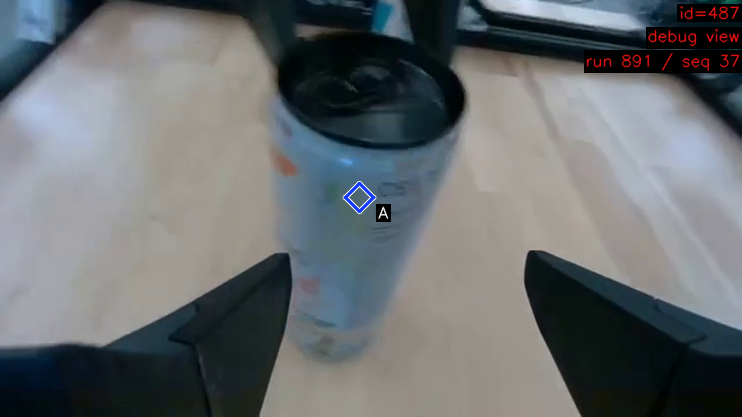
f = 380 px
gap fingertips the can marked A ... 0.025 m
